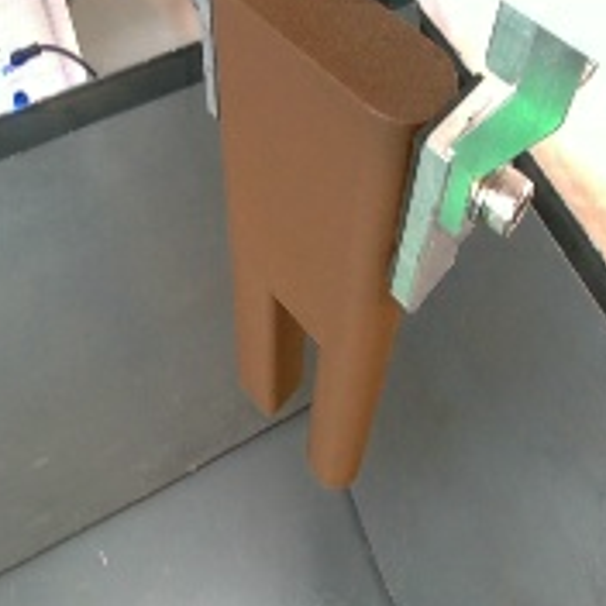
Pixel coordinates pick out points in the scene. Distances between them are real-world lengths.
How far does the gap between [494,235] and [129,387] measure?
269 mm

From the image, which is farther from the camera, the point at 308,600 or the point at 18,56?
the point at 18,56

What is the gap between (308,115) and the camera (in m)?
0.130

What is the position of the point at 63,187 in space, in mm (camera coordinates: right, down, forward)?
(-158, -57, 349)

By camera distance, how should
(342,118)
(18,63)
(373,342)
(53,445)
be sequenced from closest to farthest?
1. (342,118)
2. (373,342)
3. (53,445)
4. (18,63)

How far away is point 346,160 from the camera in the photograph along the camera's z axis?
12.7cm

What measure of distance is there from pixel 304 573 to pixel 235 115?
314 millimetres

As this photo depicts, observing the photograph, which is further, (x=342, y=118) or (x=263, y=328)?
(x=263, y=328)

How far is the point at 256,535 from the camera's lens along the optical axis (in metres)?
0.410

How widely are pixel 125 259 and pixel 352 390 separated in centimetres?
23.9

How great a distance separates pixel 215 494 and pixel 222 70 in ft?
1.053

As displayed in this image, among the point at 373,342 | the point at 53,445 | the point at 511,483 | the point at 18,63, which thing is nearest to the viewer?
the point at 373,342

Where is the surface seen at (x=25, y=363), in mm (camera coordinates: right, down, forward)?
(-189, 31, 362)

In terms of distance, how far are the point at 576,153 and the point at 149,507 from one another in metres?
0.390

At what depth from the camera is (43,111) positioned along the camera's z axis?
0.380m

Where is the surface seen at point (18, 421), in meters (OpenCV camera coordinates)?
(-0.197, 0.062, 0.368)

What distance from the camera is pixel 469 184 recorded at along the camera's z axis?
10.2cm

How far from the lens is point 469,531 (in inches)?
14.08

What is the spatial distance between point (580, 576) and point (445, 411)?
106 millimetres

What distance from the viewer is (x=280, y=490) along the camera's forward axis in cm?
42.4

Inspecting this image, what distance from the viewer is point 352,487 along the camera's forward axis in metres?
0.413

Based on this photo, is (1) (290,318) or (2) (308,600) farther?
(2) (308,600)

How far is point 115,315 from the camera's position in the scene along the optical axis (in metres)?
0.376
